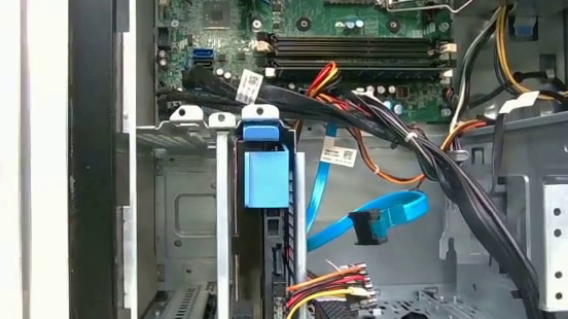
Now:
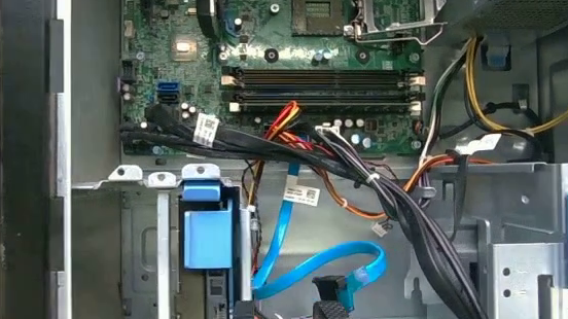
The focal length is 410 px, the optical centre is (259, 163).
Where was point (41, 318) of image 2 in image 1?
[109, 250]
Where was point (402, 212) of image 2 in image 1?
[441, 169]
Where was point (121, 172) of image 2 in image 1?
[182, 112]
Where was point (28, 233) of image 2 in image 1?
[96, 166]
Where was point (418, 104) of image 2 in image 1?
[449, 70]
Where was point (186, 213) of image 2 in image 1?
[246, 153]
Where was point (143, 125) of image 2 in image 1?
[180, 89]
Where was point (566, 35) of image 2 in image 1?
out of view
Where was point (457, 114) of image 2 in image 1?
[485, 85]
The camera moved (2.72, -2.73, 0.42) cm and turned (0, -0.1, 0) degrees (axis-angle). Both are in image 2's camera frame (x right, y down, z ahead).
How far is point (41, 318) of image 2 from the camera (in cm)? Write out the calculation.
Match in image 1: (109, 250)
Lens distortion: small
Without the rotation = (109, 250) rotated by (0, 0.1, 0) degrees = (110, 250)
Parallax in x = 110 - 41 = 69 px
Pixels from centre = 110 - 259 = -149 px
Depth = (focal length × move right - pixels from centre × move ahead) / parallax = (410 × 2.72 - (-149) × 0.42) / 69 = (1115.2 - (-62.58)) / 69 = 1177.78 / 69 = 17.1 cm
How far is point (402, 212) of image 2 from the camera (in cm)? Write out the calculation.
Match in image 1: (441, 169)
Lens distortion: small
Without the rotation = (441, 169) rotated by (0, 0.1, 0) degrees = (442, 169)
Parallax in y = 169 - 212 = -43 px
Pixels from centre = 169 - 163 = 6 px
Depth = (focal length × move down - pixels from centre × move ahead) / parallax = (410 × (-2.73) - 6 × 0.42) / (-43) = (-1119.3 - 2.52) / (-43) = -1121.82 / (-43) = 26.1 cm
